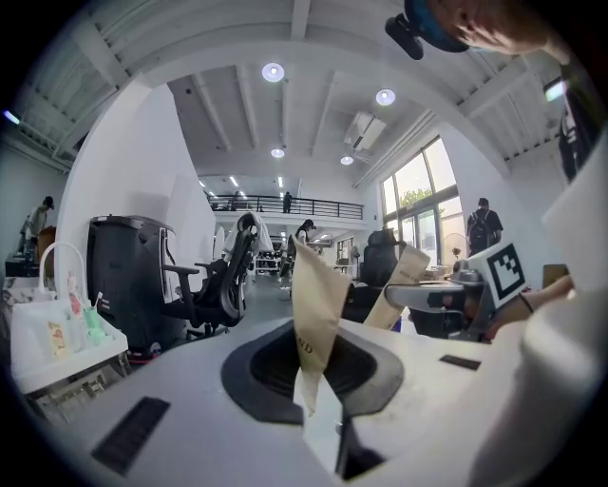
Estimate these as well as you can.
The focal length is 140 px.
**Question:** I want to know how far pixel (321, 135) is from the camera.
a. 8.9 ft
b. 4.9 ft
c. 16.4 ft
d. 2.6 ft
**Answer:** c. 16.4 ft

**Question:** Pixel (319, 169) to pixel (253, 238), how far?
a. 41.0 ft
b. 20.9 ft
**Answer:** b. 20.9 ft

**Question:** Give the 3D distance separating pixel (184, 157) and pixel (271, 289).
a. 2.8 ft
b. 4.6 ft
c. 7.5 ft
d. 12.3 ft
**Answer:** d. 12.3 ft

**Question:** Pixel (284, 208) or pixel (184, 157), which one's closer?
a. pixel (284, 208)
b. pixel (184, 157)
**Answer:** b. pixel (184, 157)

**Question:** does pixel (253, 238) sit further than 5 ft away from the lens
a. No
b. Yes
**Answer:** a. No

